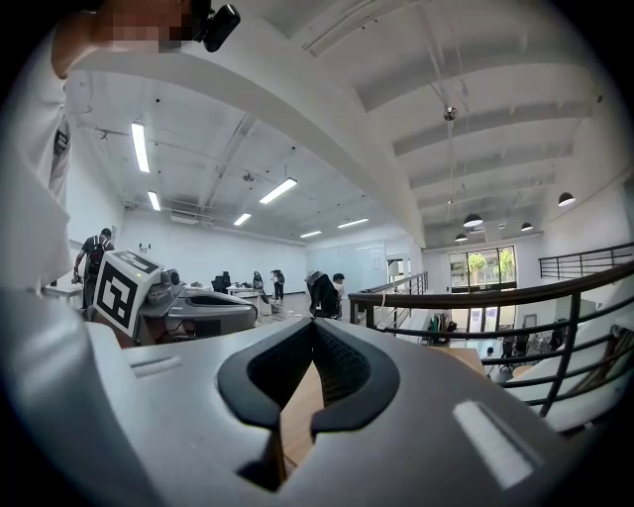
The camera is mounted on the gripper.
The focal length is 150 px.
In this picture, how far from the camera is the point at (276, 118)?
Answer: 0.759 m
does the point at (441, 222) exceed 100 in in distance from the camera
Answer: yes
